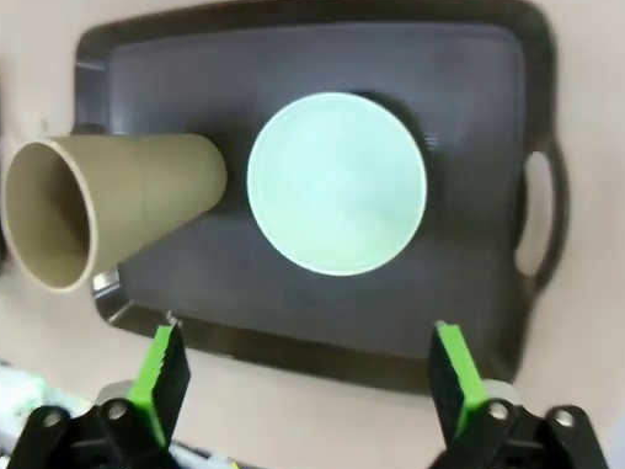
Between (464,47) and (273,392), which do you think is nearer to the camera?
(464,47)

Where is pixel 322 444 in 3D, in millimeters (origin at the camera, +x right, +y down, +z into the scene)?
(11, 205, 403)

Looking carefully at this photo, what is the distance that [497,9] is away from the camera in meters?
0.25

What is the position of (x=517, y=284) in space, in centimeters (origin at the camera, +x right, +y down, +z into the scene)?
(14.7, 3.7, 29.8)

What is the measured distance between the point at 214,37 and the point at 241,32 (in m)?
0.03

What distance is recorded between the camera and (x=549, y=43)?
0.24 meters

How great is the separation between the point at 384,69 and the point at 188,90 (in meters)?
0.16

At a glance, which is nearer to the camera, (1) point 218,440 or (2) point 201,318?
(2) point 201,318

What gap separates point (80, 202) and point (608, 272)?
0.39 metres

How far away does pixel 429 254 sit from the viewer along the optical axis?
0.32 m

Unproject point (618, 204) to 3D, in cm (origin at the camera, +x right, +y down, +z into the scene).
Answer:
(22.0, -1.9, 26.8)

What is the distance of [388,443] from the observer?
0.38m

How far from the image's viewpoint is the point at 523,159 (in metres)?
0.28

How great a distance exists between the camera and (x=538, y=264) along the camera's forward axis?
0.935ft

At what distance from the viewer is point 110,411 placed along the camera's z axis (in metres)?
0.10

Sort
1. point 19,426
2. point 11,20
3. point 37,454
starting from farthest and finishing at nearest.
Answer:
point 19,426, point 11,20, point 37,454

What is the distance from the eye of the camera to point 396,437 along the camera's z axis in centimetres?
37.5

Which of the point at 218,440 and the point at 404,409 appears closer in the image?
the point at 404,409

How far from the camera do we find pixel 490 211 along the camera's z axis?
298 millimetres

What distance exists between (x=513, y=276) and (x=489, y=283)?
0.02 m

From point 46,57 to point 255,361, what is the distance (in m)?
0.38

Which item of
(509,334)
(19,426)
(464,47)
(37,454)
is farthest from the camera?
(19,426)

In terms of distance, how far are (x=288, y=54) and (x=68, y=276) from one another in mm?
217
